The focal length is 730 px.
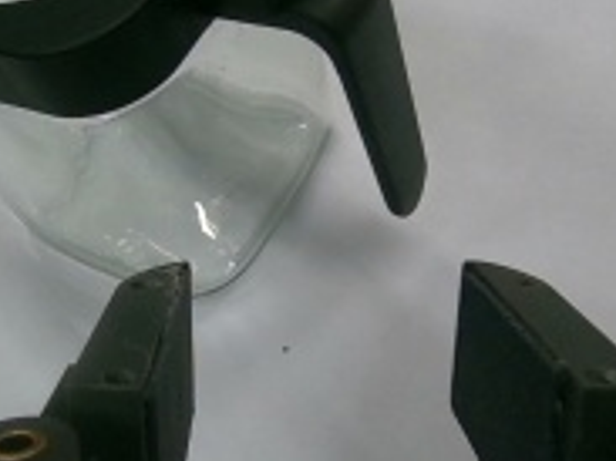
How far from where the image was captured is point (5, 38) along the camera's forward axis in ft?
0.377

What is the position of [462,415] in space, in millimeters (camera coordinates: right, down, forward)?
(21, 26, 102)

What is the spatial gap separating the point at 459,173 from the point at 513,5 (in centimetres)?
6.3

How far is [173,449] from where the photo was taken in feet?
0.258

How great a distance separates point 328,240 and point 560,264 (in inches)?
2.13

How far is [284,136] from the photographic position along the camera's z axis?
0.673 feet

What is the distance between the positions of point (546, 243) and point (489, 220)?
0.014m

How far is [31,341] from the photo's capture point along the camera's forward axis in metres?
0.180

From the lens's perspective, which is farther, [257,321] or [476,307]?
[257,321]

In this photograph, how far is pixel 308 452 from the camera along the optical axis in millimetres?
152

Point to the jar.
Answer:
(109, 132)

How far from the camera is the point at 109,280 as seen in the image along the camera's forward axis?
187mm

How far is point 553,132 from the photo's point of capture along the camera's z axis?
0.623 ft

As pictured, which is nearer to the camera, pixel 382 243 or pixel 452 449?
pixel 452 449

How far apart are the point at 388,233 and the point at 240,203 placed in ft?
0.133

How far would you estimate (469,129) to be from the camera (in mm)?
195

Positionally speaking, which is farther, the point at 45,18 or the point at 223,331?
the point at 223,331

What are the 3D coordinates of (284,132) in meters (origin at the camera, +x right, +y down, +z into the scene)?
(-0.007, -0.027, 0.206)
